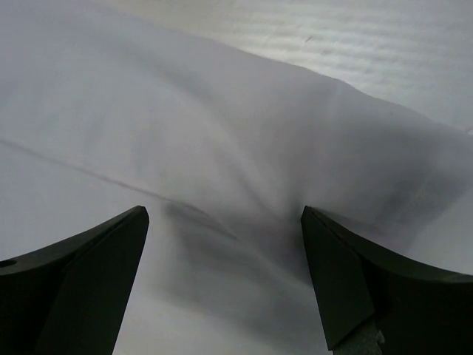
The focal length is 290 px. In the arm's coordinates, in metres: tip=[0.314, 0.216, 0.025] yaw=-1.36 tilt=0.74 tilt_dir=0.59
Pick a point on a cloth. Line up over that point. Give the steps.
Cloth: pixel (236, 133)
Where the gripper would land: (232, 207)
Error right in the picture ≈ 0.003 m
Error up in the picture ≈ 0.040 m
Picture right, in the arm's axes = (cos(yaw), sin(yaw)) = (cos(-1.36), sin(-1.36)) = (0.209, -0.978)
Picture up, in the arm's axes = (-sin(yaw), cos(yaw)) = (0.978, 0.209)
Move = error right × picture right + error up × picture up = 0.003 × (0.209, -0.978) + 0.040 × (0.978, 0.209) = (0.040, 0.005) m
New position = tip + move = (0.314, 0.216) + (0.040, 0.005) = (0.354, 0.221) m
Length of the move = √(0.040² + 0.005²) = 0.040 m
Already lined up (within 0.02 m)? 0.040 ≥ 0.02, so no
